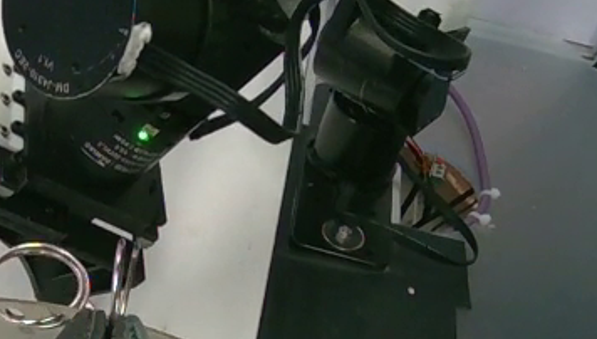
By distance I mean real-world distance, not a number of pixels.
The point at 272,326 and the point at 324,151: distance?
0.151 metres
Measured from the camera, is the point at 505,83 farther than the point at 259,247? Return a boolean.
True
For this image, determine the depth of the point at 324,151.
0.558 metres
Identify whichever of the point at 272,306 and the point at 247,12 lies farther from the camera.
The point at 272,306
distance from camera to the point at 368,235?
0.538 metres
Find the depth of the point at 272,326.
0.461 metres
